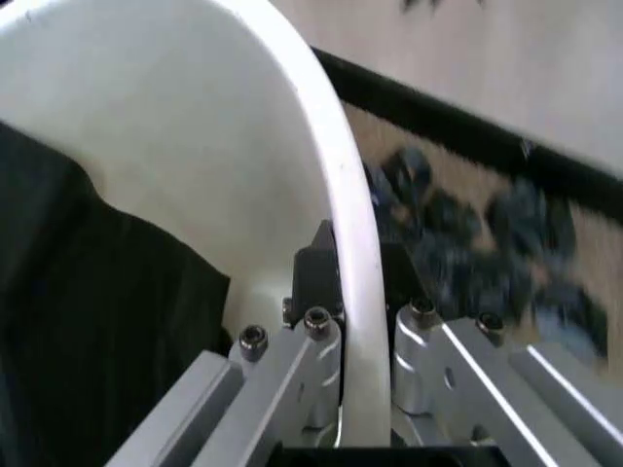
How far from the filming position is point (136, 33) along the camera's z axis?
0.531 feet

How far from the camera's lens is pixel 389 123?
42.9cm

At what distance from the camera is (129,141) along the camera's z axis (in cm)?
20.3

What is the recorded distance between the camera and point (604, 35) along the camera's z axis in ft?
0.813

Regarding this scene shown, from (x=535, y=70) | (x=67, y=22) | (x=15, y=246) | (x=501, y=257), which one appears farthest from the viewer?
(x=501, y=257)

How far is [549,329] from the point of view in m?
0.324

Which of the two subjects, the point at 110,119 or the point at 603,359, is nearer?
the point at 110,119

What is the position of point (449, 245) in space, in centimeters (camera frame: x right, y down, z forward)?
(16.4, 0.8, 36.4)

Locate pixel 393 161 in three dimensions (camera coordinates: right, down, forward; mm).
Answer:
(113, -73, 416)

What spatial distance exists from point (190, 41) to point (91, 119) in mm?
87

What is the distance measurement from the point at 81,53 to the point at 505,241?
40.3 centimetres

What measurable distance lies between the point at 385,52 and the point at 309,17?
0.334 feet

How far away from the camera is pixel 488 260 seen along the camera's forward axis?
1.156 ft

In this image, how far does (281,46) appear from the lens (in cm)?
12.6

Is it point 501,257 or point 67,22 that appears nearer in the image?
point 67,22

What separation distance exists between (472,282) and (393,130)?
0.583 ft

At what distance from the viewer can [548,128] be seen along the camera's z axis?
0.324 m
